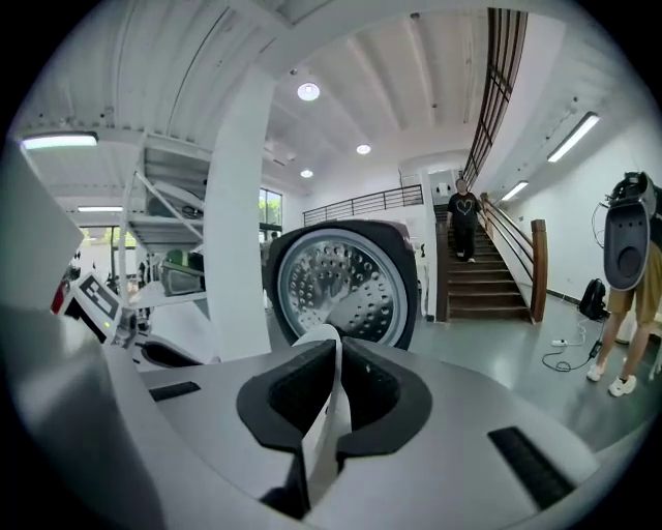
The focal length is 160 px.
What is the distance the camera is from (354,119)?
3826 mm

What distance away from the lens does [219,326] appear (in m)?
0.61

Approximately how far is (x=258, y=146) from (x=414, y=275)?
107.5 centimetres

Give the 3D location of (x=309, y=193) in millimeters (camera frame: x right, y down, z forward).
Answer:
(-1330, -3264, 6796)

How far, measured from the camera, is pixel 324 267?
24.8cm

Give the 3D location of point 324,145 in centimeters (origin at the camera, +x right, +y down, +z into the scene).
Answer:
(-53.2, -438.3, 497.4)

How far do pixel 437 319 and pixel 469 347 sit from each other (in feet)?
2.06

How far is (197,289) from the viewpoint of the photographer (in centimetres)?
70.3

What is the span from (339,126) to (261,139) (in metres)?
5.03

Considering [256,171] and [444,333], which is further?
[444,333]

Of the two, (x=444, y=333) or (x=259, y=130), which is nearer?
(x=259, y=130)

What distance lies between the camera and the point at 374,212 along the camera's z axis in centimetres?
573.4

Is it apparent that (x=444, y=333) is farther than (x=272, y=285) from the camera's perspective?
Yes

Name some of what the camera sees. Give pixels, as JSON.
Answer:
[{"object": "person", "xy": [461, 217]}]

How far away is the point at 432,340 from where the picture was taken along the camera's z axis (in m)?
1.48

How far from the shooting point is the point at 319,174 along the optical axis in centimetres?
638.3

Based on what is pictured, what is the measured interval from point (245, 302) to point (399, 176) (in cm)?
616.9

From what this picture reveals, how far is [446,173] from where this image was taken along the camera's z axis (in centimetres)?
429.0
